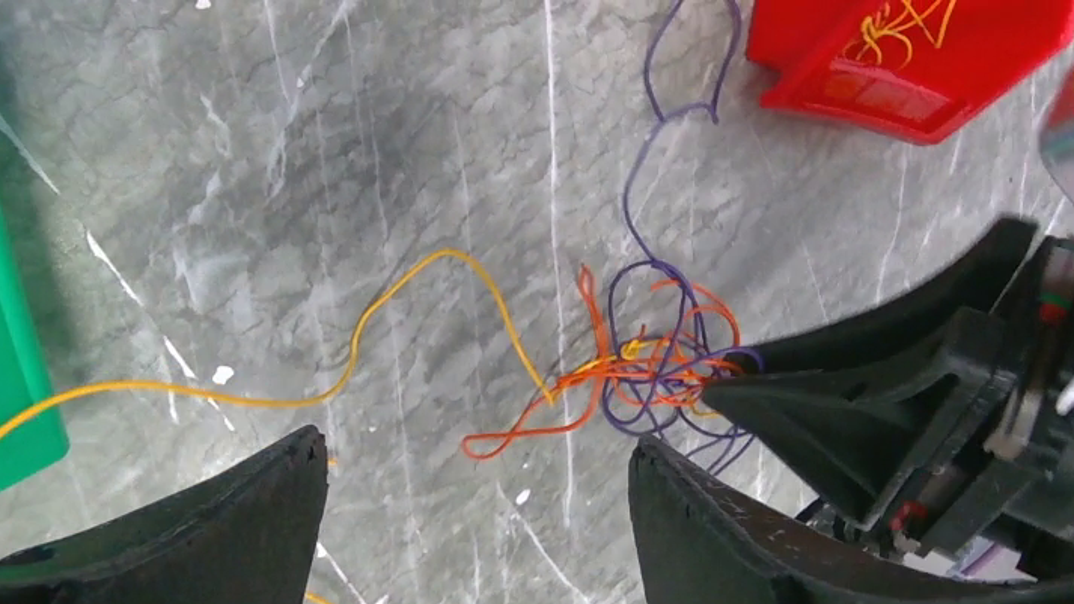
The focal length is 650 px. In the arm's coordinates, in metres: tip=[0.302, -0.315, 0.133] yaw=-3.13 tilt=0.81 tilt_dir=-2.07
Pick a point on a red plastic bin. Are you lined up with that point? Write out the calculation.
Red plastic bin: pixel (898, 67)
Going straight down, the gripper lands at: (351, 356)
Gap right in the picture ~ 0.244 m
Gap up in the picture ~ 0.124 m
Picture right, in the arm's axes = (cos(yaw), sin(yaw)) = (cos(-3.13), sin(-3.13)) = (-1.000, -0.012)
Picture up, in the arm's axes = (-sin(yaw), cos(yaw)) = (0.012, -1.000)
Move = gap right * picture right + gap up * picture up = 0.244 * (-1.000, -0.012) + 0.124 * (0.012, -1.000) = (-0.243, -0.127) m
Goal = tip + move = (0.302, -0.315) + (-0.243, -0.127) = (0.059, -0.442) m
Distance to move = sqrt((-0.243)**2 + (-0.127)**2) = 0.274 m
Lined up (within 0.02 m)? 0.274 >= 0.02, so no
